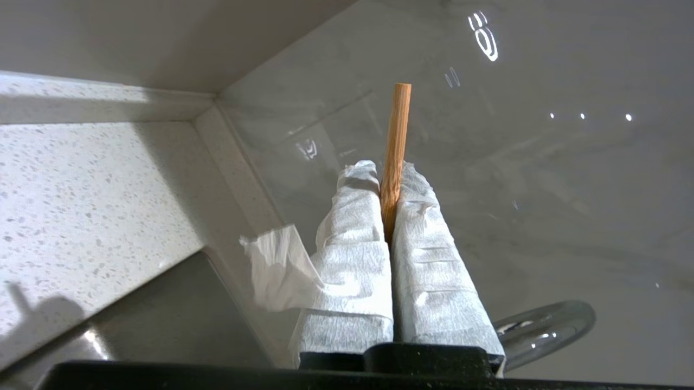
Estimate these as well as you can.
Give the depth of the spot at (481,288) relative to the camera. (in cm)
43.4cm
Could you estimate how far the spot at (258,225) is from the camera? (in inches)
18.5in
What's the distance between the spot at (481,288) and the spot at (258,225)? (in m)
0.299m
